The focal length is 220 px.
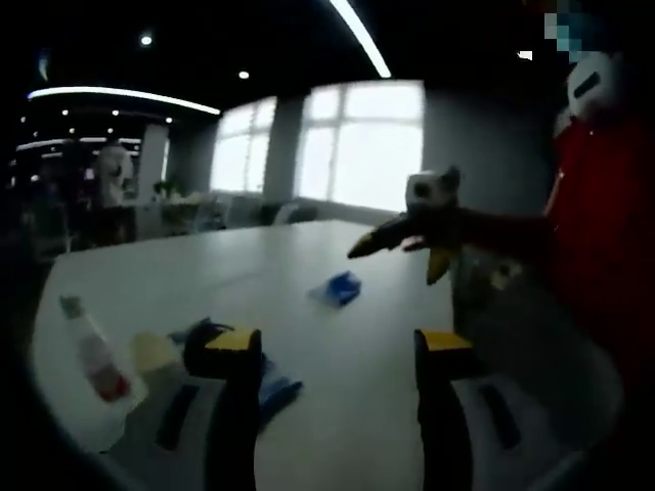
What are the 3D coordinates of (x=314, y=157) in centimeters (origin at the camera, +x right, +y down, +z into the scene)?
(-29.9, -116.2, 289.9)

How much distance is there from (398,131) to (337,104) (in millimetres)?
986

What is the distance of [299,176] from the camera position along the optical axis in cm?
304.8

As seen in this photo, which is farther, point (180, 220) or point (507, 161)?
point (180, 220)

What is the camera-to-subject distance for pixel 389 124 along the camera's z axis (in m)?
2.383

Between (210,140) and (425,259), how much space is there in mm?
4856

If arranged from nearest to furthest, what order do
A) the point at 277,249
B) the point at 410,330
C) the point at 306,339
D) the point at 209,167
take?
the point at 306,339 < the point at 410,330 < the point at 277,249 < the point at 209,167

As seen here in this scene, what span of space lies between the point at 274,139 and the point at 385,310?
3379 millimetres

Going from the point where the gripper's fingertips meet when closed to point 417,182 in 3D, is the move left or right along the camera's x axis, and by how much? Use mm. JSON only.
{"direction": "right", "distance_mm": 119}

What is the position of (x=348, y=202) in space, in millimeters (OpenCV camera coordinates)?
(161, -483, 2768)

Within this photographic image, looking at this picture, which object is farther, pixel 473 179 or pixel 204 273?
pixel 473 179

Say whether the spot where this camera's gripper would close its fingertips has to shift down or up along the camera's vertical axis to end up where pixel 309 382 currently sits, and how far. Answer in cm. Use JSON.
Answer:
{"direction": "down", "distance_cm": 15.7}

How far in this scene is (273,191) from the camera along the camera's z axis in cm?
326.4

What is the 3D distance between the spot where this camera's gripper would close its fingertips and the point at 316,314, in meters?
0.362

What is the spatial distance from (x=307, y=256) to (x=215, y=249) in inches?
15.63

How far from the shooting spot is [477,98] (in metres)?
1.767

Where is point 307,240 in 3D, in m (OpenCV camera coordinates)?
(-0.156, 0.007, 1.191)

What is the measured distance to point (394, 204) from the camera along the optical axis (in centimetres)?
250.6

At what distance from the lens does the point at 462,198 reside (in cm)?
209.4

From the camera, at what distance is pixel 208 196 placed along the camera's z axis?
8.138 feet

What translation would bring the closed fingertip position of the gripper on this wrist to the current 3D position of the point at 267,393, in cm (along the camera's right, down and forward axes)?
(-8.4, 14.4, 9.0)

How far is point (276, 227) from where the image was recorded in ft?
4.895

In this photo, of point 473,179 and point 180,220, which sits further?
point 180,220

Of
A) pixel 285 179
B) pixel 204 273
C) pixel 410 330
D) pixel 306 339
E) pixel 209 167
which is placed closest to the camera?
pixel 306 339

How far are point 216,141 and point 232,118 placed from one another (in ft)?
2.130

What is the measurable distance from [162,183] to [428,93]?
3.854m

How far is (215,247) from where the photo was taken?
831 millimetres
